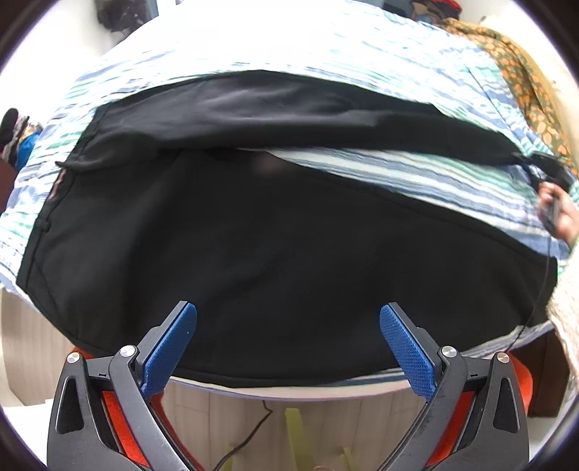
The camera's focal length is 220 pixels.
Check: the spot at pixel (208,54) nearer than 69 cm to camera? yes
From this vantage point, how far off is the spot at pixel (414,298) (cm)? Digits only. 18.1
Length of the straight line joining the spot at pixel (227,263) and the spot at pixel (414,298) (cm)? Digits only. 17.3
Is the spot at pixel (278,246) in excess of 10 cm from the lens? yes
Report the depth value at the spot at pixel (227,263). Give it in cm. Digits only. 18.3
what is distance of the spot at pixel (385,117) to the camera
Give it in cm. Digits only. 24.6
How far off is the spot at pixel (290,274) from whoever took this picture (cm)? Digits only. 18.4
If I drew a straight line from the spot at pixel (278,246) to the spot at pixel (385,117), how long would it be (cm)? Digits only. 22.3
